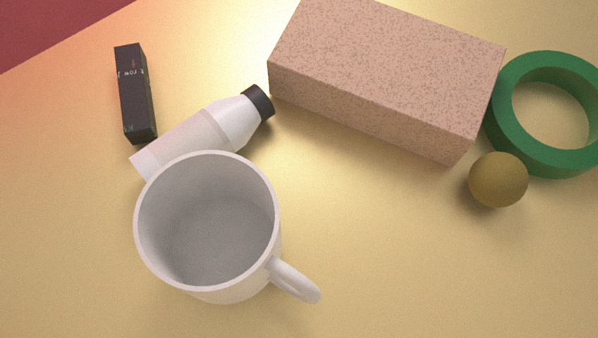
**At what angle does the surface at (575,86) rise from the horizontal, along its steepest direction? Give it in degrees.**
90

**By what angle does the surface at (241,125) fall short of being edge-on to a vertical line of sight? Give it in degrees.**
41

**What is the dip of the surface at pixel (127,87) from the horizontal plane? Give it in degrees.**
0

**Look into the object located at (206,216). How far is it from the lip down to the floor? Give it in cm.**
8.4

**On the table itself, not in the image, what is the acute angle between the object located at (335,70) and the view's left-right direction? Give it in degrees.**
24

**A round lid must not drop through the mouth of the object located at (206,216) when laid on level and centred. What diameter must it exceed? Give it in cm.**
8.1

